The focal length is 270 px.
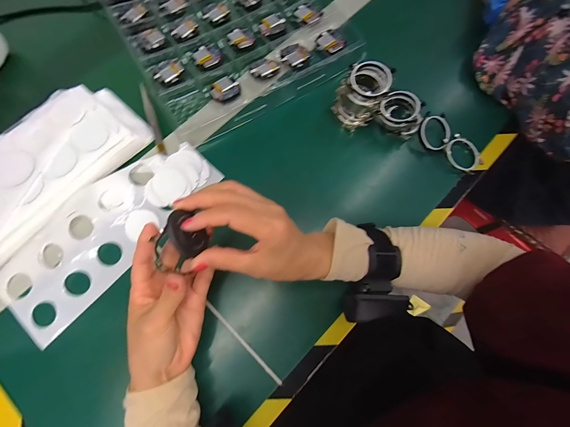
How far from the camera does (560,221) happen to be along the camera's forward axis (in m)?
0.548

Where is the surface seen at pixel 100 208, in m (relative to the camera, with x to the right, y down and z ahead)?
(-0.228, -0.007, 0.337)

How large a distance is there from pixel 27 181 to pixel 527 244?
0.942 meters

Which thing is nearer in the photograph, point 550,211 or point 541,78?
point 541,78

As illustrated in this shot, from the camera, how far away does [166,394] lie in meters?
0.243

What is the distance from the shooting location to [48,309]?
0.314m

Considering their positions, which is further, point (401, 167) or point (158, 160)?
point (401, 167)

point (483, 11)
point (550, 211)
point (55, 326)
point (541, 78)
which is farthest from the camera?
point (550, 211)

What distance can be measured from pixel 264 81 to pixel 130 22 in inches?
9.25

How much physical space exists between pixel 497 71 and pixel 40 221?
627mm

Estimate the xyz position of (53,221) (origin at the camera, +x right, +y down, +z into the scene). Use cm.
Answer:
(-27.6, 0.9, 32.6)

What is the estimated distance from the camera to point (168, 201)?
13.71 inches

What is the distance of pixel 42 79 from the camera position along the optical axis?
454 millimetres

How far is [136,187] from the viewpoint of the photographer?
1.132 ft

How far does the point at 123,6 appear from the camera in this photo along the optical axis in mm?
422

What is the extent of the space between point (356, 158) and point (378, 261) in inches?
8.21

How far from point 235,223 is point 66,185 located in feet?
0.826

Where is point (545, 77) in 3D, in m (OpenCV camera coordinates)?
(0.326, -0.171, 0.342)

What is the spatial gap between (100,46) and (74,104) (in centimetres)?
19.4

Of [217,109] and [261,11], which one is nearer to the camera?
[217,109]

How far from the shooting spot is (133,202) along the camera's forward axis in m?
0.343

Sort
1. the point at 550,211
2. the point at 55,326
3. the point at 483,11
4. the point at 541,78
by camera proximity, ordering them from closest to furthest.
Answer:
the point at 55,326 < the point at 541,78 < the point at 483,11 < the point at 550,211

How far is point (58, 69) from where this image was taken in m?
0.450
